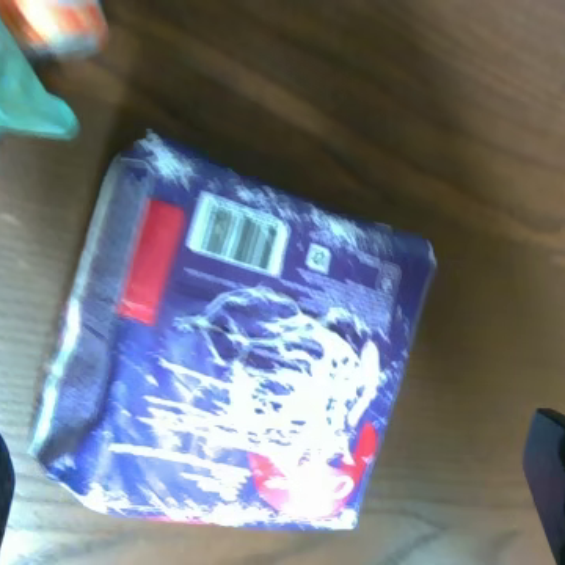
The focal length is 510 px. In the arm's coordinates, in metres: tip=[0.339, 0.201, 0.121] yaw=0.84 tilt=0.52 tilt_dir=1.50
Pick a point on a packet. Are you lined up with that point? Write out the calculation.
Packet: pixel (239, 319)
Going straight down, the gripper lands at: (160, 367)
Gap right in the picture ~ 0.026 m
Gap up in the picture ~ 0.013 m
Picture right, in the arm's axes = (cos(yaw), sin(yaw)) = (cos(0.84), sin(0.84)) = (0.667, 0.745)
Picture up, in the arm's axes = (-sin(yaw), cos(yaw)) = (-0.745, 0.667)
Move = gap right * picture right + gap up * picture up = 0.026 * (0.667, 0.745) + 0.013 * (-0.745, 0.667) = (0.008, 0.028) m
Goal = tip + move = (0.339, 0.201) + (0.008, 0.028) = (0.347, 0.229) m
Distance to move = sqrt(0.008**2 + 0.028**2) = 0.029 m
Lined up (within 0.02 m)? 0.029 >= 0.02, so no
